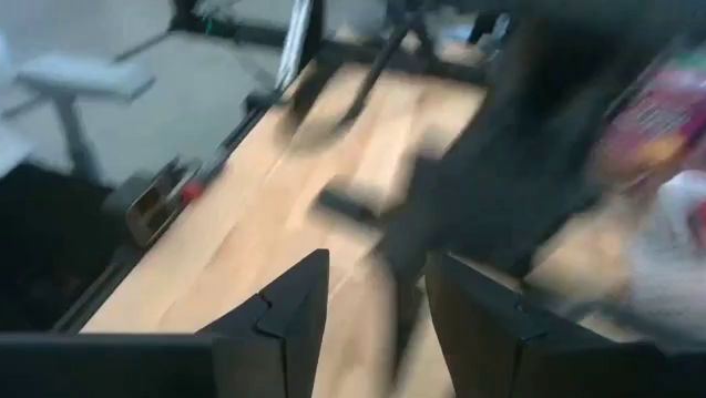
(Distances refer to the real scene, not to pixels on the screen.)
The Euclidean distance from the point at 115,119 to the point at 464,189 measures 204.3 cm.
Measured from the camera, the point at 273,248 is 33.7 cm away.
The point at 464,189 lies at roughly 13.6 cm from the camera.
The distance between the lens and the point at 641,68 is 12.0 cm.
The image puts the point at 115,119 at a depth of 174.1 cm.
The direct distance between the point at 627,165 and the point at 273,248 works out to 41.4 cm.
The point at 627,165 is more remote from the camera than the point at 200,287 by 11.8 cm.
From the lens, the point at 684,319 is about 26.4 cm away.
